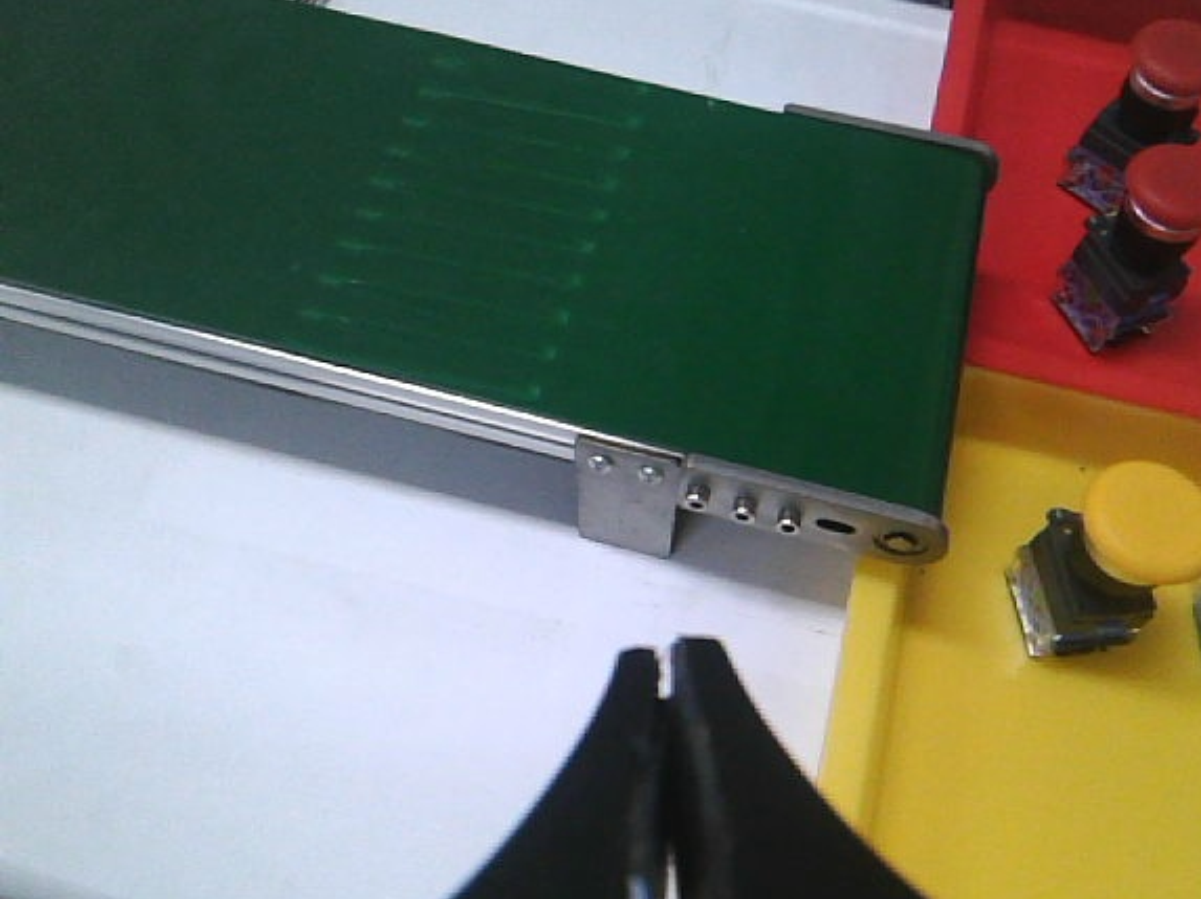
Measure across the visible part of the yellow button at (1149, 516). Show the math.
Real size ≈ 3.6 cm
Opposite edges: (1142, 461), (1158, 584)
Size in the image = √((1158 - 1142)² + (584 - 461)²) = 124 px
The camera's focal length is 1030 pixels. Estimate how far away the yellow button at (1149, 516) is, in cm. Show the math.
Depth = focal length × real size / size in the image = 1030 × 3.6 / 124 = 29.9 cm
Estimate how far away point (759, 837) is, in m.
0.07
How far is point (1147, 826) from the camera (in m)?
0.32
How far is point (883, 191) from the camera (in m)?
0.36
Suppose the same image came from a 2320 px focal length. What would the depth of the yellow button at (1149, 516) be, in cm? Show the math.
Depth = focal length × real size / size in the image = 2320 × 3.6 / 124 = 67.4 cm
